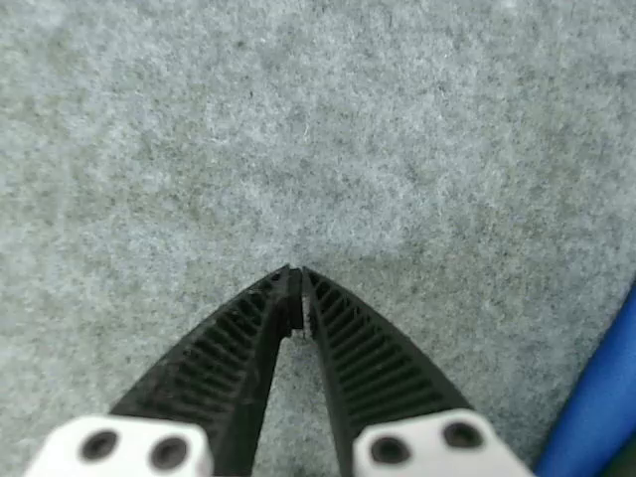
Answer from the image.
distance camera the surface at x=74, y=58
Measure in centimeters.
~12.9 cm.
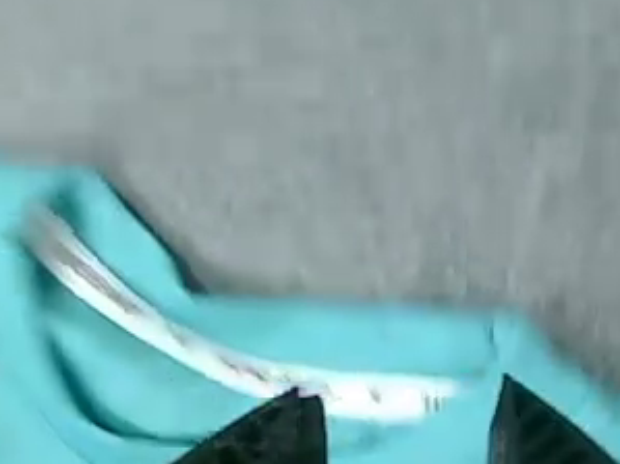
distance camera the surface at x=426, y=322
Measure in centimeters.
~21.5 cm.
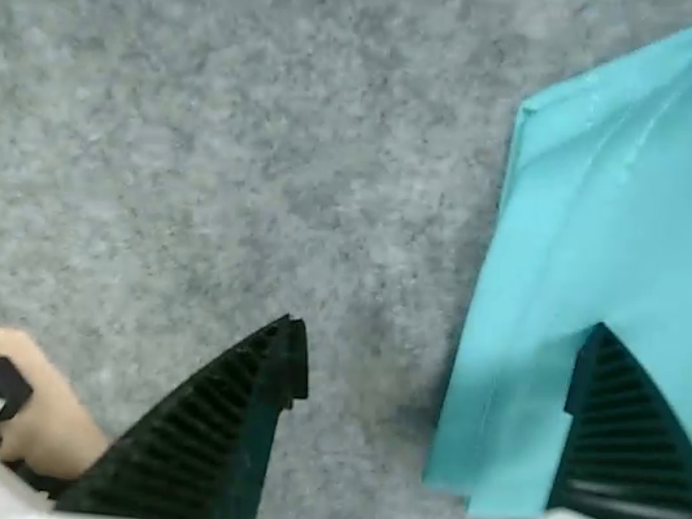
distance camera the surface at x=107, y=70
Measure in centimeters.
~11.4 cm.
